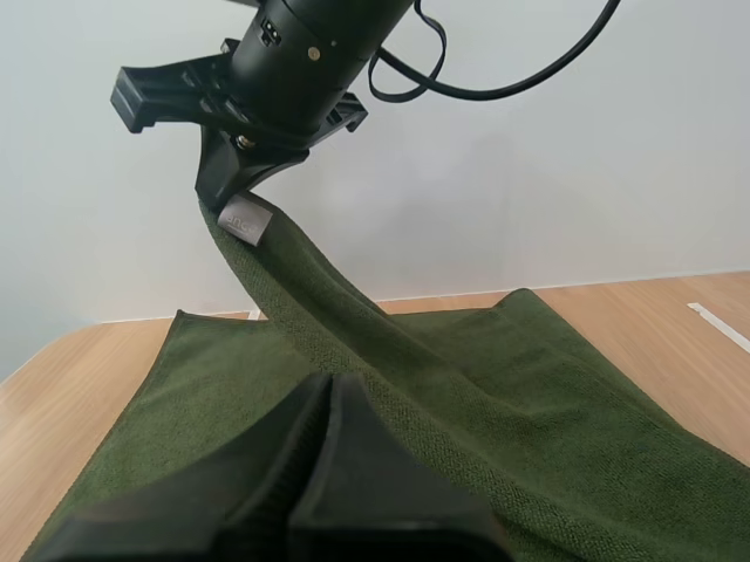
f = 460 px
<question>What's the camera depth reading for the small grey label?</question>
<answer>28.3 cm</answer>
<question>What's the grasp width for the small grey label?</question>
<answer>2.7 cm</answer>
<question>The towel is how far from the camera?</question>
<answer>33.6 cm</answer>
